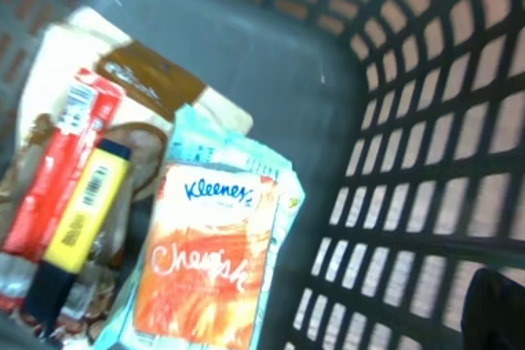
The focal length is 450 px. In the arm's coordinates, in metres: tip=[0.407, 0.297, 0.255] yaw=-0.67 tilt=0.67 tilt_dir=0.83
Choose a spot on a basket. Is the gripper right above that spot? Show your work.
Basket: pixel (448, 53)
Going straight down, the gripper lands at: (186, 265)
Gap right in the picture ≈ 0.141 m
Gap up in the picture ≈ 0.110 m
Picture right, in the arm's axes = (cos(yaw), sin(yaw)) = (cos(-0.67), sin(-0.67)) = (0.784, -0.621)
Picture up, in the arm's axes = (-sin(yaw), cos(yaw)) = (0.621, 0.784)
Move = gap right * picture right + gap up * picture up = 0.141 * (0.784, -0.621) + 0.110 * (0.621, 0.784) = (0.179, -0.001) m
Goal = tip + move = (0.407, 0.297) + (0.179, -0.001) = (0.586, 0.296) m
Length of the move = sqrt(0.179^2 + (-0.001)^2) = 0.179 m
Lined up (within 0.02 m)? 0.179 >= 0.02, so no
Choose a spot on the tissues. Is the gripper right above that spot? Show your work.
Tissues: pixel (207, 254)
Going straight down, the gripper lands at: (186, 265)
Gap right in the picture ≈ 0.009 m
Gap up in the picture ≈ 0.005 m
Picture right, in the arm's axes = (cos(yaw), sin(yaw)) = (cos(-0.67), sin(-0.67)) = (0.784, -0.621)
Picture up, in the arm's axes = (-sin(yaw), cos(yaw)) = (0.621, 0.784)
Move = gap right * picture right + gap up * picture up = 0.009 * (0.784, -0.621) + 0.005 * (0.621, 0.784) = (0.010, -0.002) m
Goal = tip + move = (0.407, 0.297) + (0.010, -0.002) = (0.417, 0.295) m
Length of the move = sqrt(0.010^2 + (-0.002)^2) = 0.010 m
Lined up (within 0.02 m)? 0.010 < 0.02, so yes
